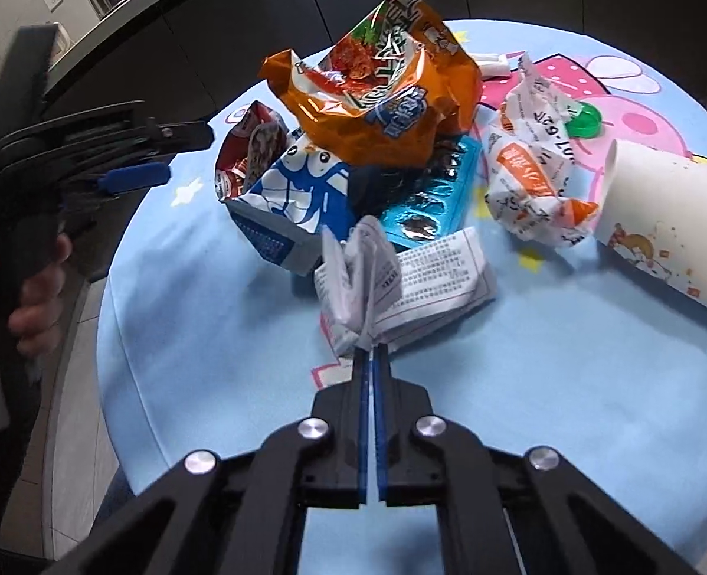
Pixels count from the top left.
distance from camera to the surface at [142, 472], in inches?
Estimated at 6.6in.
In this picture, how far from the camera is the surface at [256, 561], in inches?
I'd estimate 1.7in.
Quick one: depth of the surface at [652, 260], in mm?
Roughly 117mm from the viewpoint.
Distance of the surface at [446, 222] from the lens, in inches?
Looks like 7.3in.
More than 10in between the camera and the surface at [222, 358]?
No.
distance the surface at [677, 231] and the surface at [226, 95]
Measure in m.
Best guess: 0.934m.
